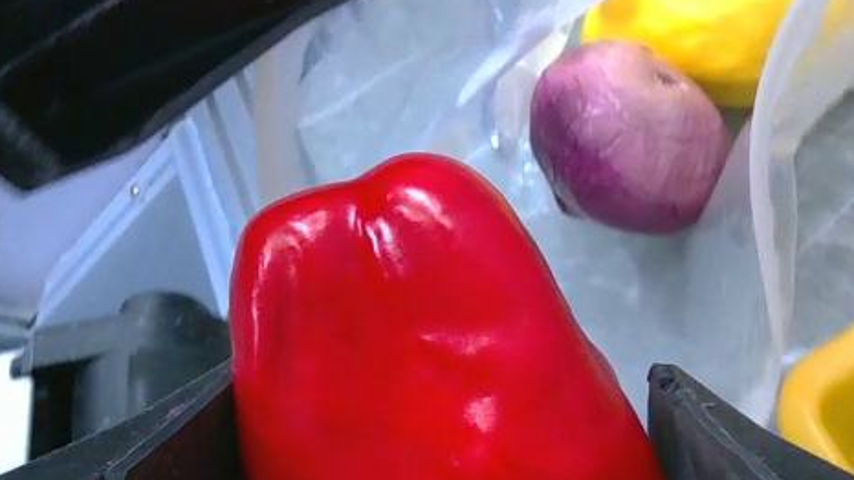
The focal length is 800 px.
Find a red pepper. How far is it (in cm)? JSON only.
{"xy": [451, 431], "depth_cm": 11.6}
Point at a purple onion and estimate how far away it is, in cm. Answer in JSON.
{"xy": [625, 136], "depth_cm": 28.7}
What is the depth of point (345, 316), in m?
0.119
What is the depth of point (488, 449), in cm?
11.5
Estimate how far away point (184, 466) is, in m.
0.105
